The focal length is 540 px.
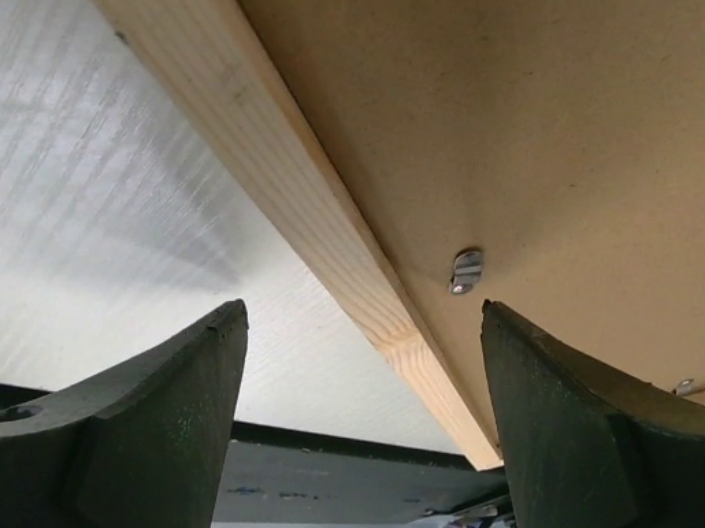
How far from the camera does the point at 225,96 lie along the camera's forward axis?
0.274 ft

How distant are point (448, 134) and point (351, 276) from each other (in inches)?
1.56

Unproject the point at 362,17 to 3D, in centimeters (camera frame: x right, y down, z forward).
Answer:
(0.1, -4.2, 8.9)

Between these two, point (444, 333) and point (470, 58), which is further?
point (444, 333)

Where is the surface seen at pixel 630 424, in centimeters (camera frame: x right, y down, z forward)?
(3.5, 2.0, 6.4)

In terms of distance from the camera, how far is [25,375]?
17.1cm

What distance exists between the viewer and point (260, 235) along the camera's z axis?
132mm

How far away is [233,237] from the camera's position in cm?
13.1

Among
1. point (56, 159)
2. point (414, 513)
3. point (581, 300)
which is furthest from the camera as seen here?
point (414, 513)

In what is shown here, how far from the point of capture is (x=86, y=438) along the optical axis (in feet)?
0.21

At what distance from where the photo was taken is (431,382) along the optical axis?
174 mm

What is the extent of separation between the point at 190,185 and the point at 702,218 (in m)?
0.14

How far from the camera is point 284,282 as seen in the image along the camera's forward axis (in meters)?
0.15

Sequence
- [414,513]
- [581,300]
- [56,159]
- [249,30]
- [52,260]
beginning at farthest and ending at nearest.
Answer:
[414,513], [581,300], [52,260], [56,159], [249,30]

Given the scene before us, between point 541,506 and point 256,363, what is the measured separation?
0.12m

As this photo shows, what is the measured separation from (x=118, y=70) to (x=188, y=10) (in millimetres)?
26

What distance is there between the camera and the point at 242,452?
0.25 metres

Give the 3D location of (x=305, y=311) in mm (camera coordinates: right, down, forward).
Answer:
(-15, 15, 164)

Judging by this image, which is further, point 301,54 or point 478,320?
point 478,320

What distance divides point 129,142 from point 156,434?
56mm

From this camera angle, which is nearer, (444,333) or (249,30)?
(249,30)

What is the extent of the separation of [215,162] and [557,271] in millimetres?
106

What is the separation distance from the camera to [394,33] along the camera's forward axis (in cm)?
9.2
